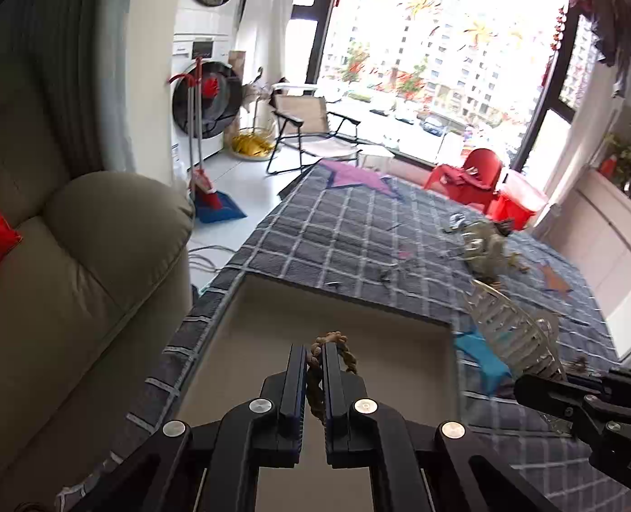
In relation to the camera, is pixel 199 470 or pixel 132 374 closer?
pixel 199 470

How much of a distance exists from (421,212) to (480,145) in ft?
6.239

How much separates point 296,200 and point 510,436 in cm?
43.4

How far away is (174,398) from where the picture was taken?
0.606 ft

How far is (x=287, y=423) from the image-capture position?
0.231ft

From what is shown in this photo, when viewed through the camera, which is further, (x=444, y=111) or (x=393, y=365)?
(x=444, y=111)

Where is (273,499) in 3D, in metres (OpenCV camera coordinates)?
(-0.029, 0.165, 0.137)

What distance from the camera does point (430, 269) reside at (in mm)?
368

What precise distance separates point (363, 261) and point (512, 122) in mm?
2203

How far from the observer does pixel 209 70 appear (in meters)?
1.269

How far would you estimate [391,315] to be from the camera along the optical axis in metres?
0.247

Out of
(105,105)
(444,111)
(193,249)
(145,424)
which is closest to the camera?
(145,424)

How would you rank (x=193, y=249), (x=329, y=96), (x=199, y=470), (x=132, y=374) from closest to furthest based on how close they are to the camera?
(x=199, y=470), (x=132, y=374), (x=193, y=249), (x=329, y=96)

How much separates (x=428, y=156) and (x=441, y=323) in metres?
2.130

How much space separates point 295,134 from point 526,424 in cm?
153.0

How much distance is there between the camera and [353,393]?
0.278 ft

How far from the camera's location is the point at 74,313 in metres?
0.304

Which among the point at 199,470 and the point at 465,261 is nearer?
the point at 199,470

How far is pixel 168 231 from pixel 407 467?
0.492 meters

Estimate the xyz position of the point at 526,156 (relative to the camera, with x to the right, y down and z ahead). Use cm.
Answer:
(166.5, -83.6, 166.3)

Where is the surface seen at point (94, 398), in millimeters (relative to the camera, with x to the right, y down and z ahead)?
(-385, 235, 324)

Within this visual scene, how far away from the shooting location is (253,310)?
0.839 ft

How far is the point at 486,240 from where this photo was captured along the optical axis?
383mm
